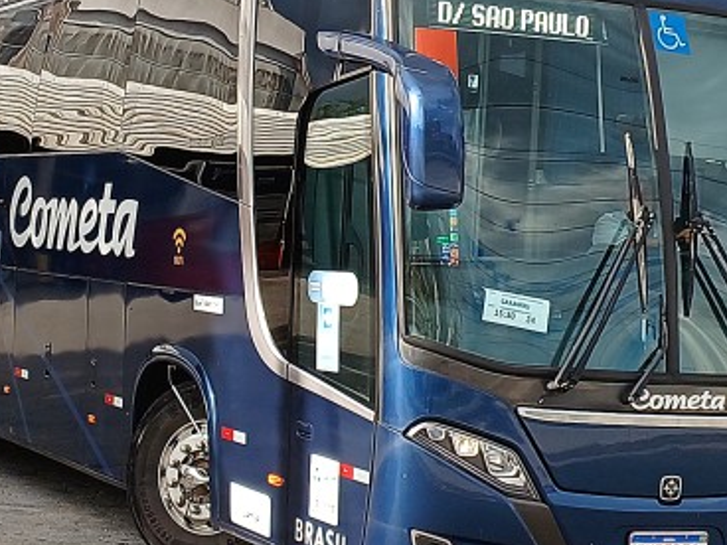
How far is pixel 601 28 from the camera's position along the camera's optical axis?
331 inches

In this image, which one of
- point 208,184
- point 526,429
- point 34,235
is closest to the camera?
point 526,429

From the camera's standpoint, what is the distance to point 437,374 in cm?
780

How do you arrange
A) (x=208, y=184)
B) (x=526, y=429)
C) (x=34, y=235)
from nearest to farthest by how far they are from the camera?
1. (x=526, y=429)
2. (x=208, y=184)
3. (x=34, y=235)

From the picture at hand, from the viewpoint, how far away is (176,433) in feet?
32.9

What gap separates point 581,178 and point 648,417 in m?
1.05

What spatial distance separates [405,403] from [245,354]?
1470mm

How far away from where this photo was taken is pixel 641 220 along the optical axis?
8.09 m

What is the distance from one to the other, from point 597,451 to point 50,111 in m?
5.22

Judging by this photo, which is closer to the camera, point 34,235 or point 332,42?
point 332,42

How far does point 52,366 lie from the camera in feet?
38.4

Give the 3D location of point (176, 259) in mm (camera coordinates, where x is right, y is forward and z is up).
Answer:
(-977, 9942, 67)

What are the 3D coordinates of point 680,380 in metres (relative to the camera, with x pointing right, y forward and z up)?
(1.35, 8.06, -0.46)

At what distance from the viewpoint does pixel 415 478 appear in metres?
7.79

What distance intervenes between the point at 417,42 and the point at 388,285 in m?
1.08

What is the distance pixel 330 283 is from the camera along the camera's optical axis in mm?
8434

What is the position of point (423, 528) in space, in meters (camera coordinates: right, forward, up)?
(0.25, 7.79, -1.05)

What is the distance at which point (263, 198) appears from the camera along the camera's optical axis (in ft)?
29.8

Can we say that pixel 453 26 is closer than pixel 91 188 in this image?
Yes

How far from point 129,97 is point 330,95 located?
2.48m

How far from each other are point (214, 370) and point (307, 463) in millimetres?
1073

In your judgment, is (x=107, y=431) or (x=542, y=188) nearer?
(x=542, y=188)

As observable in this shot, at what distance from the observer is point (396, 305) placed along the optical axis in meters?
7.89
